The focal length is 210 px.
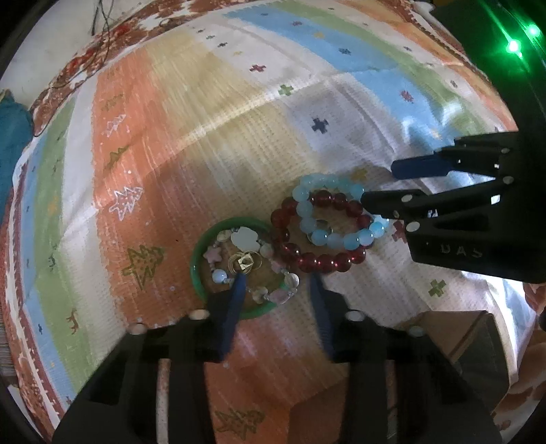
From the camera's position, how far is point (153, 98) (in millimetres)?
196

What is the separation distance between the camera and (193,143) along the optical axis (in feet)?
0.561

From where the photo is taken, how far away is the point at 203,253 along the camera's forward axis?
148 millimetres

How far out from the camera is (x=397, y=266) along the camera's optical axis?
14.0 centimetres

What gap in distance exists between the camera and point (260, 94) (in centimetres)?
18.3

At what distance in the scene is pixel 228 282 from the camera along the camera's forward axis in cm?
14.0

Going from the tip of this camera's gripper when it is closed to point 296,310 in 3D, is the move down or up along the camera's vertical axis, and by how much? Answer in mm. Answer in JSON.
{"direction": "down", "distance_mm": 24}

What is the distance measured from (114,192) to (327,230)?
203mm

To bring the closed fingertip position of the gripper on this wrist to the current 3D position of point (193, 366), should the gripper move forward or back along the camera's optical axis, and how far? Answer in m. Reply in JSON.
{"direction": "back", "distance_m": 0.081}

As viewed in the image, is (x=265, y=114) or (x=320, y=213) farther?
(x=265, y=114)

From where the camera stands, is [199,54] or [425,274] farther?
[199,54]

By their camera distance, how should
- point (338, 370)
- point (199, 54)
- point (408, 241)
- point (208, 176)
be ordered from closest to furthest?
point (408, 241) → point (338, 370) → point (208, 176) → point (199, 54)

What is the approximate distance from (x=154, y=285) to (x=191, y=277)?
0.035 meters

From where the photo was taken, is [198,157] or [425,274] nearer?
[425,274]

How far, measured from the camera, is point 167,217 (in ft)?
0.509

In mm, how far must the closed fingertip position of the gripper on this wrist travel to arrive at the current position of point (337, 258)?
44

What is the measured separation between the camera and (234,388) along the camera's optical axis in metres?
0.116

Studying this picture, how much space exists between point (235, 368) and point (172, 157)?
0.602ft

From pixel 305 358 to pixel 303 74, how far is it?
0.272 m

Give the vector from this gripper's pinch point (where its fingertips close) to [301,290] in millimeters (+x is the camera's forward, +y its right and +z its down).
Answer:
(10, 17, 10)

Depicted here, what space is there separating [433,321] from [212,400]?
0.174 meters

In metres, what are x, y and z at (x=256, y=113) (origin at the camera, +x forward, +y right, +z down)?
(0.176, -0.019, -0.104)

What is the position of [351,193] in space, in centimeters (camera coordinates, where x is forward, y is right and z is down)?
(15.2, 5.7, -2.4)

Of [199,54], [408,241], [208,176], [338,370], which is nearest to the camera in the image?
[408,241]

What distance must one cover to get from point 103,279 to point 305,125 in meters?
0.232

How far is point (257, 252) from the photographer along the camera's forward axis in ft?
0.478

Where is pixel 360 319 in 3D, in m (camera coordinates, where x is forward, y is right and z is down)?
(0.072, 0.033, 0.037)
